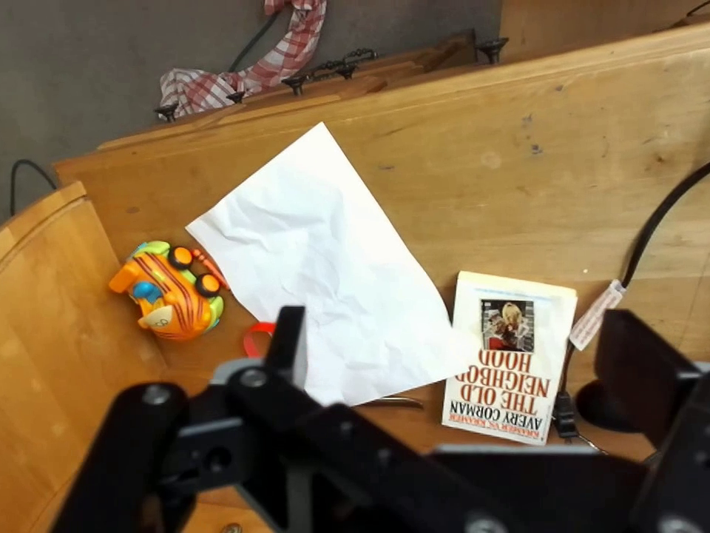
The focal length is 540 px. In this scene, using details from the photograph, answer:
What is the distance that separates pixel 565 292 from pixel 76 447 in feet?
1.775

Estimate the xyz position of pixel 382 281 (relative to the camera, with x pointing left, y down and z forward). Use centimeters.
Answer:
(-2.8, 1.5, 54.6)

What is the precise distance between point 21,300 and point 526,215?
503mm

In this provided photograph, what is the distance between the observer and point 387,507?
74mm

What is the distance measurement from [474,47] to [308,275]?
749 mm

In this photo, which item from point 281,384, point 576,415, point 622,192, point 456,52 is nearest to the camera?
point 281,384

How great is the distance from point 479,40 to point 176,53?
0.750 metres

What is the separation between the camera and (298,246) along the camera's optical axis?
565 millimetres

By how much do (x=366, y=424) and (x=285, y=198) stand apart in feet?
1.516

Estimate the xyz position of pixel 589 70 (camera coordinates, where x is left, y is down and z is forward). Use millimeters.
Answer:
(-176, -147, 411)

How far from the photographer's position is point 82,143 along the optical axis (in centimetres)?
159.4

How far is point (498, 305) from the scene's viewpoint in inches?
19.85

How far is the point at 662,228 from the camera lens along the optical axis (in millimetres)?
445

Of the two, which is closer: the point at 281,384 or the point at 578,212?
the point at 281,384

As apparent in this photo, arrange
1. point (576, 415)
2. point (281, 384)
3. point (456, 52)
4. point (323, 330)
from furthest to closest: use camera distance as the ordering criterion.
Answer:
point (456, 52)
point (323, 330)
point (576, 415)
point (281, 384)

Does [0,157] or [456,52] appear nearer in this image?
[456,52]

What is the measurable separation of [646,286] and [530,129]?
6.72 inches

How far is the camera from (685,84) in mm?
394

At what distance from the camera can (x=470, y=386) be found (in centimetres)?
55.2

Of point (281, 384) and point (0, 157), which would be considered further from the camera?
point (0, 157)

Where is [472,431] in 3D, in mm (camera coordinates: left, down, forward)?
(-128, 181, 596)

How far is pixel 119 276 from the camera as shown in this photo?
0.596m

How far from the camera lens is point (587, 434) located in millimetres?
543
